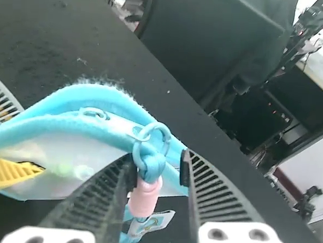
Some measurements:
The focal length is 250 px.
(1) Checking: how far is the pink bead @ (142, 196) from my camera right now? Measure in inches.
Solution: Approx. 5.4 in.
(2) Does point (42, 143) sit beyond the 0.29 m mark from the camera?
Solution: Nope.
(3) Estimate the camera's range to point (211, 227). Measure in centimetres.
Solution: Approx. 7.9 cm.
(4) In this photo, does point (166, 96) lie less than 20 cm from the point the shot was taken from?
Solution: Nope.
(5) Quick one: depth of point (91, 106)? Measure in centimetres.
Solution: Approx. 13.1 cm.
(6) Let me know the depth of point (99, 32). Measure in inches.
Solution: Approx. 21.3 in.
